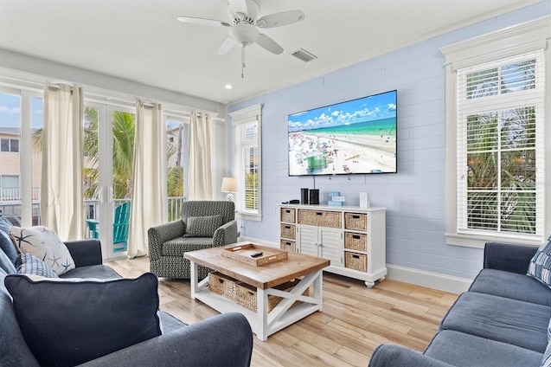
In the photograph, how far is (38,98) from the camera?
3.69 meters

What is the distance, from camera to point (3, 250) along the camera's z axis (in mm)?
1687

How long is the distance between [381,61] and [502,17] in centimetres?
115

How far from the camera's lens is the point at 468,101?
2.85m

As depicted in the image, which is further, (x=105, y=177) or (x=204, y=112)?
(x=204, y=112)

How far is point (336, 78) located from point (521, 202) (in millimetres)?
2466

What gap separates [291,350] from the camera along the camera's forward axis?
1955mm

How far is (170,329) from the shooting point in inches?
51.0

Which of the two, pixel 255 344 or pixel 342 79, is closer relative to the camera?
pixel 255 344

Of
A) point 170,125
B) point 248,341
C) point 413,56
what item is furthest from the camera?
point 170,125

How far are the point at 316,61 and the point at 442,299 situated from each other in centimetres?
306

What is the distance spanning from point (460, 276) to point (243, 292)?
2178 mm

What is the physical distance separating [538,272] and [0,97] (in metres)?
5.47

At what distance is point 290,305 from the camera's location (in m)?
2.34

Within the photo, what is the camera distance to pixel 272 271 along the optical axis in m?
2.22

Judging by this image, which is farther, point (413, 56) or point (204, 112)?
point (204, 112)

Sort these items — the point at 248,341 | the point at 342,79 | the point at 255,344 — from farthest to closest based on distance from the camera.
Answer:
the point at 342,79, the point at 255,344, the point at 248,341

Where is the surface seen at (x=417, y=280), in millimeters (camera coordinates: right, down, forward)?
(1548, 1053, 3164)

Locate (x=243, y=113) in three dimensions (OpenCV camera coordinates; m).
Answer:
(-0.58, -1.26, 5.24)

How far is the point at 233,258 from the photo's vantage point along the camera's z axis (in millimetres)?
2563

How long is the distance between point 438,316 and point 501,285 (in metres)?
0.81

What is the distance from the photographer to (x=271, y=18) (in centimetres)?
222

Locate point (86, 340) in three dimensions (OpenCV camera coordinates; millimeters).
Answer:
(-542, 451, 834)
